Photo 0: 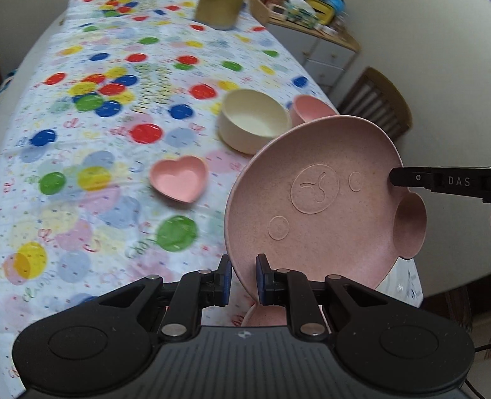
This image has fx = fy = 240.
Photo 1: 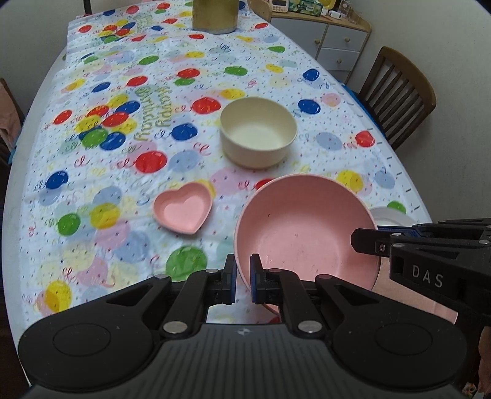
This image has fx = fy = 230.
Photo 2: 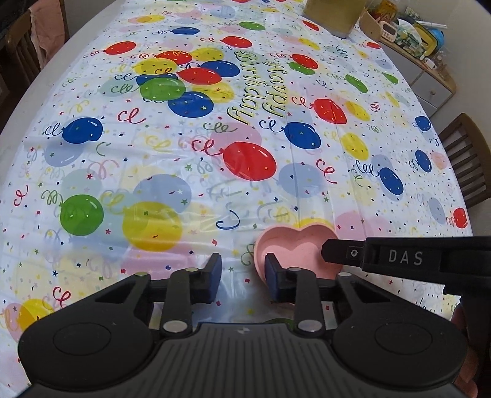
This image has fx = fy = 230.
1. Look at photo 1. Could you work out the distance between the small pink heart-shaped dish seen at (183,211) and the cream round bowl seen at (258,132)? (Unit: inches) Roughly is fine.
7
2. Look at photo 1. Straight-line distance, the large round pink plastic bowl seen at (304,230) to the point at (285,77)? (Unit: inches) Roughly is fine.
16
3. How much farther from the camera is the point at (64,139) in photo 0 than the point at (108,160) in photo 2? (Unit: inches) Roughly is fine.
4
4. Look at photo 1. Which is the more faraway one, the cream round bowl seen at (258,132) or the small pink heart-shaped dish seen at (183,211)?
cream round bowl
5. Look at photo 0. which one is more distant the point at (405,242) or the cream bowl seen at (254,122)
cream bowl seen at (254,122)
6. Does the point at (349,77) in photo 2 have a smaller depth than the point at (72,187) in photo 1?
no
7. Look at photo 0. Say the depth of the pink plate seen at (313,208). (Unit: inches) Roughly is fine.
7
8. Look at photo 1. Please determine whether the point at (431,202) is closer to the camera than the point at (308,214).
no
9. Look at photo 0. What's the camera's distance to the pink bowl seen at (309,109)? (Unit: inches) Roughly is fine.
17
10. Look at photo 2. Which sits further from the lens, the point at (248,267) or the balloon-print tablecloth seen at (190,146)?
balloon-print tablecloth seen at (190,146)
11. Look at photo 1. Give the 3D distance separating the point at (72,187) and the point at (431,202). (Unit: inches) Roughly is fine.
52
